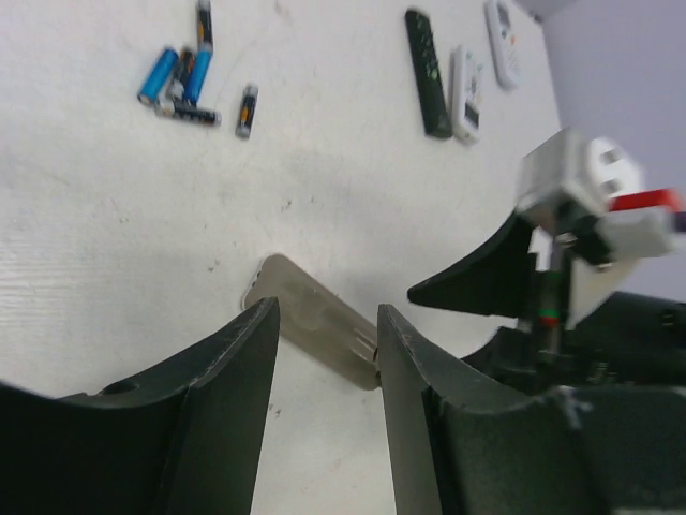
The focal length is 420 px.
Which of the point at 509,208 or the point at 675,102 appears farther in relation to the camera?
the point at 675,102

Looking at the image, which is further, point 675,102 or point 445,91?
point 675,102

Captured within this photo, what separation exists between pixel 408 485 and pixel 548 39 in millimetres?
976

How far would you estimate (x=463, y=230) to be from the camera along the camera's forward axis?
485 millimetres

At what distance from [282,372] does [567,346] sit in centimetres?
18.4

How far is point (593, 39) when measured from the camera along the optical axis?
76.3cm

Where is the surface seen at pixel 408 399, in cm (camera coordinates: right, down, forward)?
(1.3, 2.6, 8.0)

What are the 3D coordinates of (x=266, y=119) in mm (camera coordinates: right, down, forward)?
(-57, -110, 325)

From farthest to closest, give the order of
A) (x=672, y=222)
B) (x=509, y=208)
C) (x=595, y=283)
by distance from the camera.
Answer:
(x=509, y=208)
(x=595, y=283)
(x=672, y=222)

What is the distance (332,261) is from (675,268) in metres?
0.620

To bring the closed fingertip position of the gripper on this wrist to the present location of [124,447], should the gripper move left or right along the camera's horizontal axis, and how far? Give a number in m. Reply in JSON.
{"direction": "left", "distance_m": 0.021}

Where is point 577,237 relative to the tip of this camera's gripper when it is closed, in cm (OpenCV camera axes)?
(9.5, -2.6, 0.9)

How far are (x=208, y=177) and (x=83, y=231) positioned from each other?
0.086 m

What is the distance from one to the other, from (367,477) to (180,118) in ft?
0.978

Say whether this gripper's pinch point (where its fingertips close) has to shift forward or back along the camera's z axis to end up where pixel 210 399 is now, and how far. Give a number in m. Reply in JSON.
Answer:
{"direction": "back", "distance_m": 0.071}

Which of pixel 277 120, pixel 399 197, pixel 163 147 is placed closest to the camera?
pixel 163 147

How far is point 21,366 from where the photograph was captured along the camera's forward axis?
0.200m

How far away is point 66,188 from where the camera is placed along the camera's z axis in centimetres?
22.6

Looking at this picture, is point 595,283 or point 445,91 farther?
point 445,91

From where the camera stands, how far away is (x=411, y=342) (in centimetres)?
10.3

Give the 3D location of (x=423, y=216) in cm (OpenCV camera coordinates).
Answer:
(8.6, -4.8, 43.8)

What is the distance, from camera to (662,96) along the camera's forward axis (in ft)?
2.227

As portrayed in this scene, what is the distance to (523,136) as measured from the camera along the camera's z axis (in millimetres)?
648

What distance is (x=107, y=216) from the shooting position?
0.238 meters

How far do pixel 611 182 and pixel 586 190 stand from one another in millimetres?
16

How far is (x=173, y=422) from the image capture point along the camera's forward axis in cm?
6.1

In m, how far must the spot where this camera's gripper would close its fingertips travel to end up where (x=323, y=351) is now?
0.155
